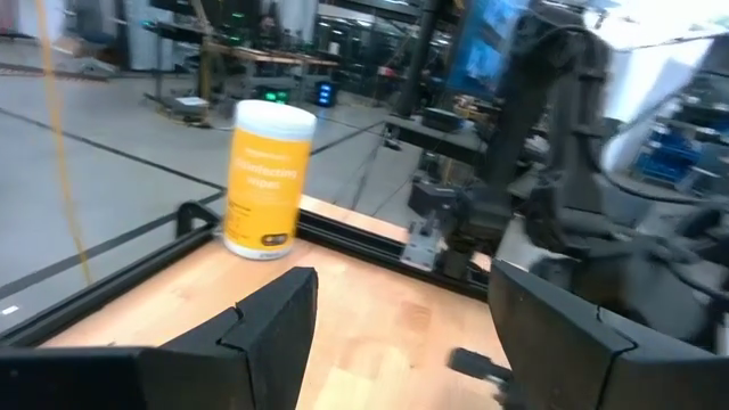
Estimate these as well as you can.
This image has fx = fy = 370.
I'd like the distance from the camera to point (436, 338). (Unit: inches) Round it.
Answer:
19 inches
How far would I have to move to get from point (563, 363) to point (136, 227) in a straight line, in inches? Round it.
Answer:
94 inches
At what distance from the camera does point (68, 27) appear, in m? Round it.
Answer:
4.84 meters
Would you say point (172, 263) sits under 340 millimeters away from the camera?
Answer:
nope
